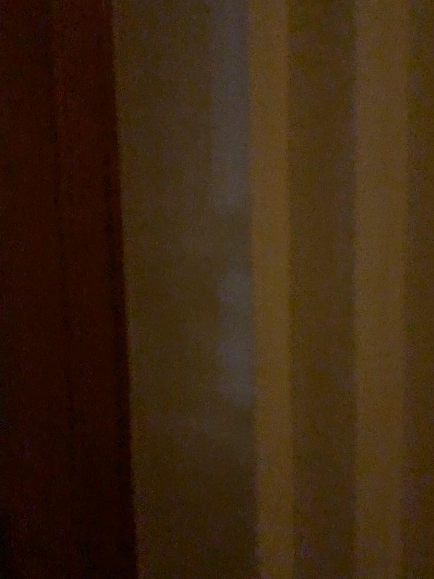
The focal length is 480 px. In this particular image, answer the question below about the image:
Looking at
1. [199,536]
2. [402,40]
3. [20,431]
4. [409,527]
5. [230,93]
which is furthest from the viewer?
[409,527]

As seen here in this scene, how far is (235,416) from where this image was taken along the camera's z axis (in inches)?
38.1

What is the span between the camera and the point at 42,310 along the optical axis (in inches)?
38.8

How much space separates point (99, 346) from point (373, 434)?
2.24 ft

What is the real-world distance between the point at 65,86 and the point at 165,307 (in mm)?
505

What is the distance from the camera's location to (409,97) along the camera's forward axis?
1154 mm

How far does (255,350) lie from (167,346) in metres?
0.21

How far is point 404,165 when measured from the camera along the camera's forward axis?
44.1 inches

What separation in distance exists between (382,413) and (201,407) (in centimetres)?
51

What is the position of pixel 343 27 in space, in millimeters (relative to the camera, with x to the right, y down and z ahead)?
(251, -503, 945)

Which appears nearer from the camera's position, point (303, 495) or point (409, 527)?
point (303, 495)

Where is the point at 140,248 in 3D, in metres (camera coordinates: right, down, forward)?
(-0.17, -0.08, 1.05)

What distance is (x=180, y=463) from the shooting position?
41.4 inches

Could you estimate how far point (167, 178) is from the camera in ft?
3.35

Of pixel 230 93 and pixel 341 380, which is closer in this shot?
pixel 230 93

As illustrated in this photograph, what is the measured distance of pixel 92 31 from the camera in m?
1.03

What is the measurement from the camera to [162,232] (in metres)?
1.03

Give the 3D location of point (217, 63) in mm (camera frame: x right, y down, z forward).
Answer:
(2, -414, 905)

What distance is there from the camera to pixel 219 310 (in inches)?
37.2

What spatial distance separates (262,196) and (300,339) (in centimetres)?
31

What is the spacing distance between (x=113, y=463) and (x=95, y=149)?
28.3 inches

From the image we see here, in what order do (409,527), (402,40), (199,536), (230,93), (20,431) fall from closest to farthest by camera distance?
(230,93)
(20,431)
(199,536)
(402,40)
(409,527)

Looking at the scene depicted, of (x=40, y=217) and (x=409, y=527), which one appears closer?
(x=40, y=217)
